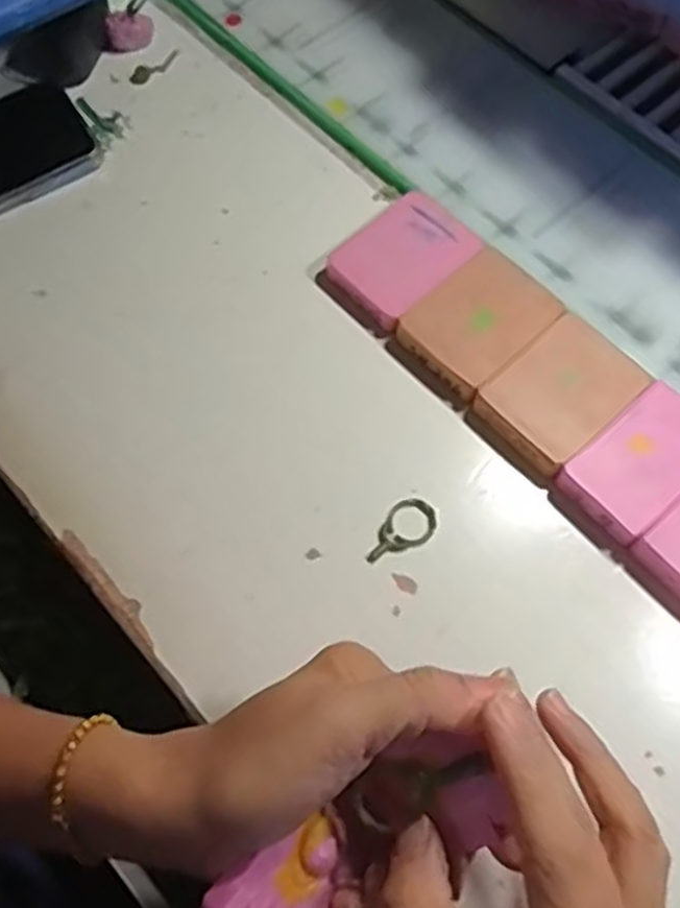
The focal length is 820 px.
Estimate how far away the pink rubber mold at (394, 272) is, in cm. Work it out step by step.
Edge pixels: (348, 310), (451, 214)
Physical span ≈ 7.4 cm
Apparent span = √((451 − 348)² + (310 − 214)²) = 141 px
Distance from the camera = focal length × physical span / apparent span = 820 × 7.4 / 141 = 43.0 cm
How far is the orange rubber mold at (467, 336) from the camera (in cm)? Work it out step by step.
Edge pixels: (423, 380), (531, 276)
Physical span ≈ 7.5 cm
Apparent span = √((531 − 423)² + (380 − 276)²) = 150 px
Distance from the camera = focal length × physical span / apparent span = 820 × 7.5 / 150 = 41.0 cm
